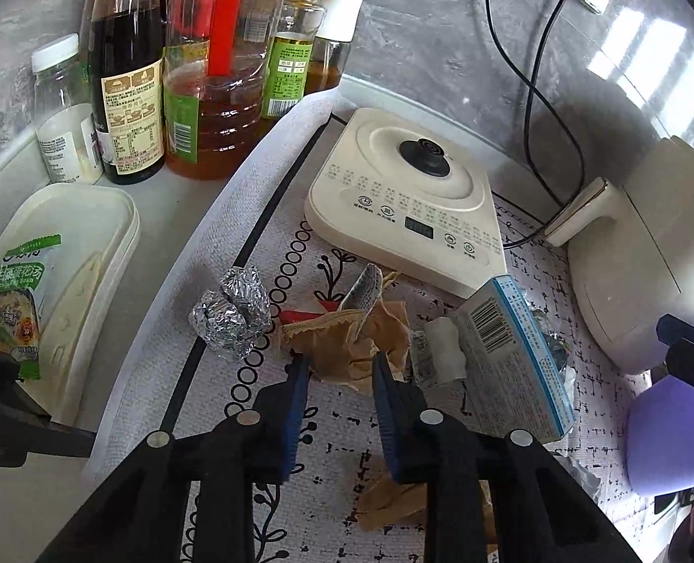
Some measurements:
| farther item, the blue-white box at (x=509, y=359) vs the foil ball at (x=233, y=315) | blue-white box |
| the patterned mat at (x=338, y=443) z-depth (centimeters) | 15 |
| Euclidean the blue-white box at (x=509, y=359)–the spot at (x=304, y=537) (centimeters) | 15 |
